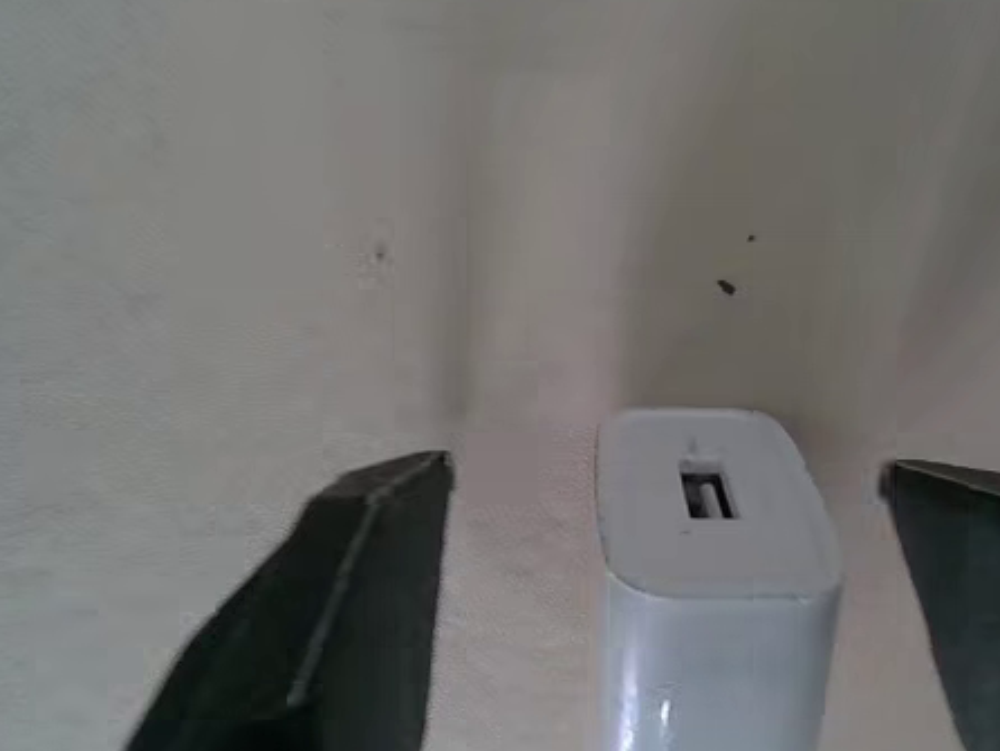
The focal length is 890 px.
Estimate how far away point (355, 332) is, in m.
0.109
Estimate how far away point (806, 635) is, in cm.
8.3
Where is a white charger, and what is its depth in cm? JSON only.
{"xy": [716, 532], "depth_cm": 9.0}
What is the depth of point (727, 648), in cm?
8.4
